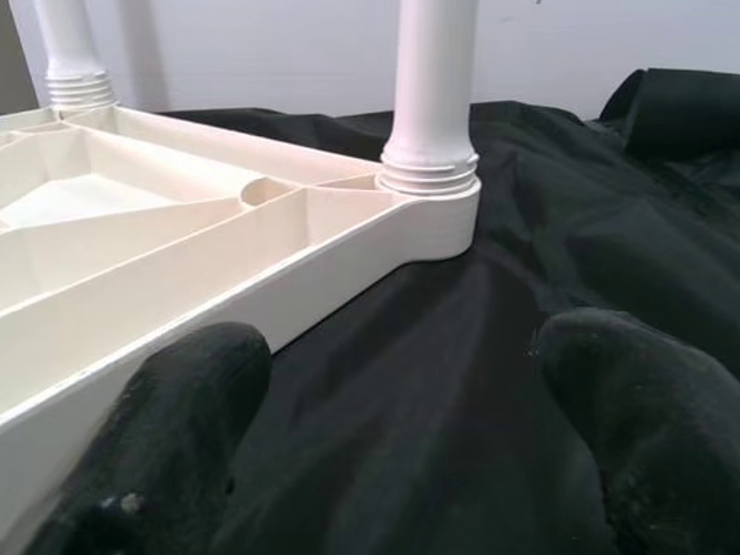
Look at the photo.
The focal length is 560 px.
If I'm looking through this camera, how far away is the spot at [667, 464]? Write numbers in words.
=> Seven centimetres.
depth from camera for the spot at [715, 137]
Write numbers in words.
=> Thirty-four centimetres.
Depth difference? the spot at [32, 168] vs. the spot at [568, 218]. Write numbers in words.
=> Seven centimetres.
What's the distance to the spot at [420, 526] from the camera position? Write numbers in words.
=> Twelve centimetres.
Find the depth of the spot at [532, 259]. Write numbers in words.
=> Twenty-three centimetres.
